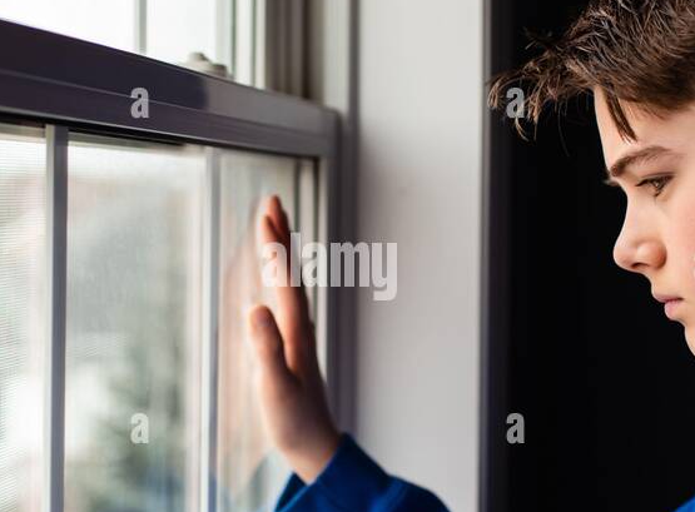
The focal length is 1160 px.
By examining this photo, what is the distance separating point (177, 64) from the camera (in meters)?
0.80

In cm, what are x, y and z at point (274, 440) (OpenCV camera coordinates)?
(-6, 14, 90)

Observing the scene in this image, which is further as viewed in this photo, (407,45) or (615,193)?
(615,193)

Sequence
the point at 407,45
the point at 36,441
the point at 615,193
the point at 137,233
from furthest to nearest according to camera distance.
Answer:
the point at 615,193 > the point at 407,45 > the point at 137,233 > the point at 36,441

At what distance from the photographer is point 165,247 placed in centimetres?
81

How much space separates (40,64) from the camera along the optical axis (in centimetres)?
58

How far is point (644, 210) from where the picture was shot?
2.61 ft

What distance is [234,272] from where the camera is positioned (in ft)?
3.02

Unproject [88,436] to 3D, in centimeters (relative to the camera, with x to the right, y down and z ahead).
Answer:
(-16, 11, 70)

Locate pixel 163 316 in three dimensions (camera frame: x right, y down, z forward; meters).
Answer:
(-0.13, 0.04, 0.80)

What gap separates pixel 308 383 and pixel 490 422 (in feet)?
0.97

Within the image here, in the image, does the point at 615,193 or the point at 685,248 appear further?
the point at 615,193

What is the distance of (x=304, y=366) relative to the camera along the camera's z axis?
0.90m

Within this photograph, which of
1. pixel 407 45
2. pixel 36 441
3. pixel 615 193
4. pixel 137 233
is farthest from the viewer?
pixel 615 193

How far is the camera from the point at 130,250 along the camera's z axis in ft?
2.46

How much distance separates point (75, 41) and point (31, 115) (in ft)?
0.15

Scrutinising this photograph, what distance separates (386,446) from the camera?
43.8 inches

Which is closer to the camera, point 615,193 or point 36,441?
point 36,441

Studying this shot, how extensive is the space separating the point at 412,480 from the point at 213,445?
29 centimetres

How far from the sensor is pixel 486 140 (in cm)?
108

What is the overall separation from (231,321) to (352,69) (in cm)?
30

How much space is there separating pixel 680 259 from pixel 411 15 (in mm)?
415

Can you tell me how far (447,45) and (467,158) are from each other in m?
0.10
